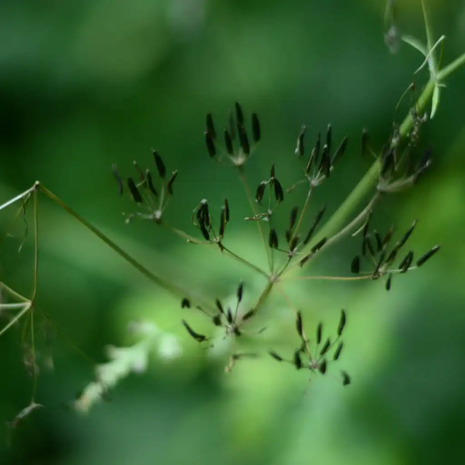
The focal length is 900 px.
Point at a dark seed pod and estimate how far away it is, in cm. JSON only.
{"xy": [314, 225], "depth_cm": 18.1}
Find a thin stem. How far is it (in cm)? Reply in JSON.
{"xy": [117, 248], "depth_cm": 19.3}
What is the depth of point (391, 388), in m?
0.260
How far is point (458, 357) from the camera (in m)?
0.259
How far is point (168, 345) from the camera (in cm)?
24.2
